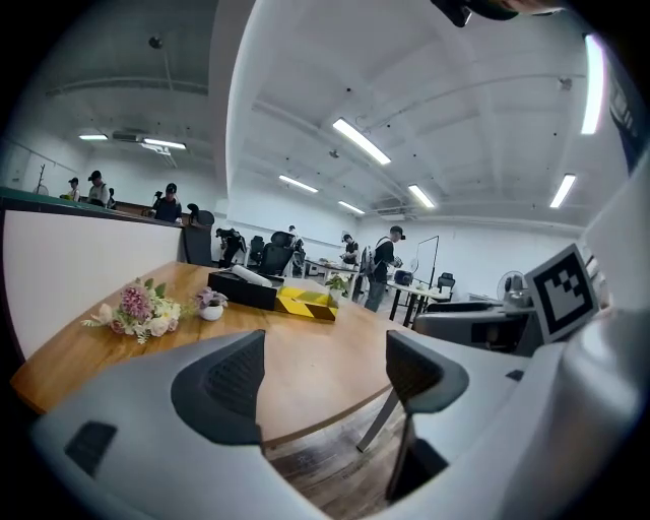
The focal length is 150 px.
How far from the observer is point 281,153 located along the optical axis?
360.3 centimetres

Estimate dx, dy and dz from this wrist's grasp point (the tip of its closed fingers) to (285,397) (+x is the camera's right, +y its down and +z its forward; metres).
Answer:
(-0.070, 0.157, 0.073)

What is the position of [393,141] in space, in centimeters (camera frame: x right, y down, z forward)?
(143.6, -254.1, 266.9)

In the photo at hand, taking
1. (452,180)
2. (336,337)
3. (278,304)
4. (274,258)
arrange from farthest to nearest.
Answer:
(452,180)
(274,258)
(278,304)
(336,337)

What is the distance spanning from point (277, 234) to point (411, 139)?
329.1 centimetres

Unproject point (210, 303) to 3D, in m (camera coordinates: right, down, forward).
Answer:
(-0.278, 0.105, 0.311)

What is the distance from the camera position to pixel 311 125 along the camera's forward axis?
2461mm

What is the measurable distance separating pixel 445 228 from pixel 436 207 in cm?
77.0

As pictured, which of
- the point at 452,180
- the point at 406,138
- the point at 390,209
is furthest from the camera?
the point at 390,209

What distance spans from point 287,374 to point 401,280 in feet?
7.802

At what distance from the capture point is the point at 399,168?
11.414ft

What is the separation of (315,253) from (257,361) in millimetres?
5756

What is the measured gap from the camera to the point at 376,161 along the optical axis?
135.09 inches

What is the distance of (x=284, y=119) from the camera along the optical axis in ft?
7.616

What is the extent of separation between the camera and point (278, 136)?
292.3cm

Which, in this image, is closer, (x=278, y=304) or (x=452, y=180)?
(x=278, y=304)

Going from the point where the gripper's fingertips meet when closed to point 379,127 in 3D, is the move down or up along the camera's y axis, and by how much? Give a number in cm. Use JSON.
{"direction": "up", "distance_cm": 255.0}

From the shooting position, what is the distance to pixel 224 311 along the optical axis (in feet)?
1.285

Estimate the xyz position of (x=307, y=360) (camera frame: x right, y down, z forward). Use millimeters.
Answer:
(-41, 212, 289)

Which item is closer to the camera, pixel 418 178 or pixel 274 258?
pixel 274 258

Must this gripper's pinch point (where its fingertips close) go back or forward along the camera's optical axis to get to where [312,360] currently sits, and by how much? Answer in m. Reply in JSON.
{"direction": "forward", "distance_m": 0.184}

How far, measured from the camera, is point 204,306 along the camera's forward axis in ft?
0.953

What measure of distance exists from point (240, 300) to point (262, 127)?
3.889 meters

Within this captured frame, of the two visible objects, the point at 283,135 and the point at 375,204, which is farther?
the point at 375,204

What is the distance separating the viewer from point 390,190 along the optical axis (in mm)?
4208

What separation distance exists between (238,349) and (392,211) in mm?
6053

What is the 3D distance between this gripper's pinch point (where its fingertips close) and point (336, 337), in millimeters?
351
